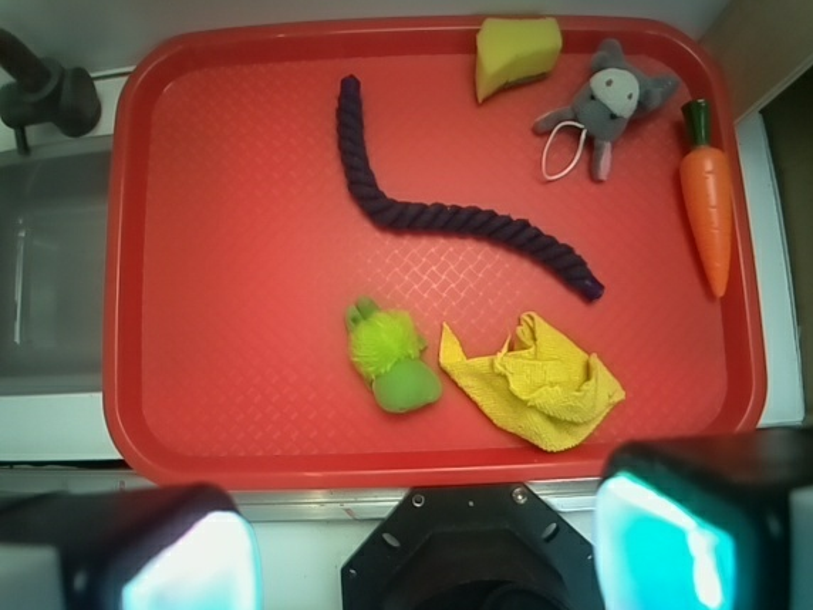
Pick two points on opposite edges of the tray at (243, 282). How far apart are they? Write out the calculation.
True span ~ 41.2 cm
Edge pixels: (107, 261), (749, 240)
Span in pixels = sqrt((749 - 107)**2 + (261 - 240)**2) = 642 px
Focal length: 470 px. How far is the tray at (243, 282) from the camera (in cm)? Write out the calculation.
Distance from the camera = focal length * true span / span in pixels = 470 * 41.2 / 642 = 30.2 cm
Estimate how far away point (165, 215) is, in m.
0.306
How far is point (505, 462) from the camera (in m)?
0.280
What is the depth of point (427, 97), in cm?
31.7
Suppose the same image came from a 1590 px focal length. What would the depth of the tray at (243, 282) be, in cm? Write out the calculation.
Distance from the camera = focal length * true span / span in pixels = 1590 * 41.2 / 642 = 102.0 cm
